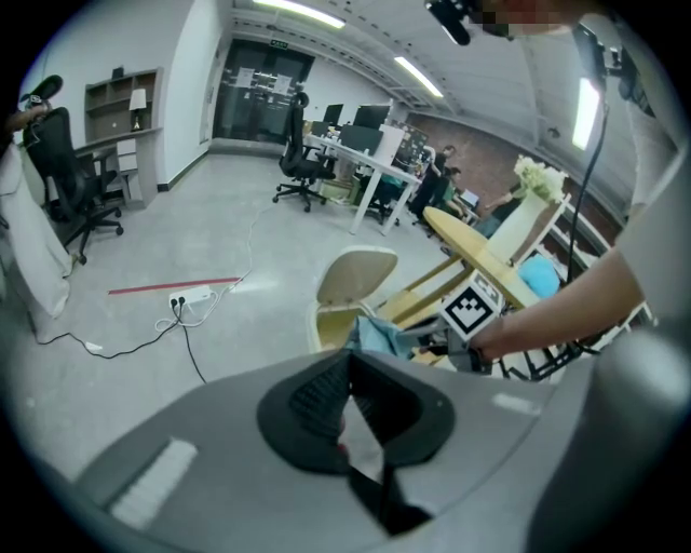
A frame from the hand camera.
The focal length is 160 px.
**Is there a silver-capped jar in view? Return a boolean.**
false

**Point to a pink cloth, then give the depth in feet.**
not in frame

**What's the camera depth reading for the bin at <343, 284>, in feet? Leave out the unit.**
1.3

